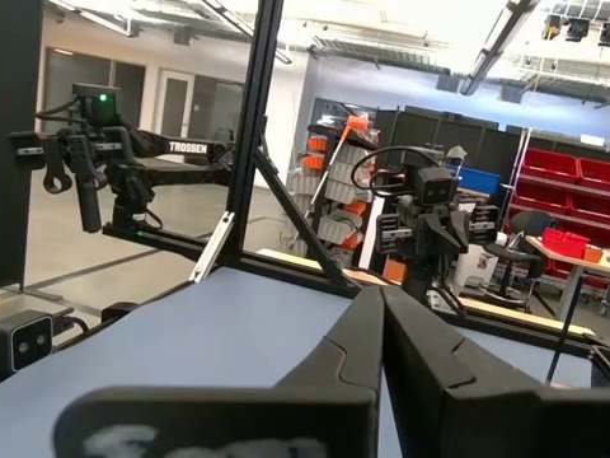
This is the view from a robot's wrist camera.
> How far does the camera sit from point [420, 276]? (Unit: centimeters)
72.3 centimeters, roughly.
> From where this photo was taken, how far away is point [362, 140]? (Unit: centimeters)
The depth is 251.0 centimeters.
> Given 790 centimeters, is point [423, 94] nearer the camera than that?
yes
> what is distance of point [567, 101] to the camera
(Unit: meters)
Around 3.980 meters.
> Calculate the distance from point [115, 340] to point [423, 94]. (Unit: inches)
Close to 176.3 inches.
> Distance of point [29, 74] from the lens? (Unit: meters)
It's about 2.031 meters away.
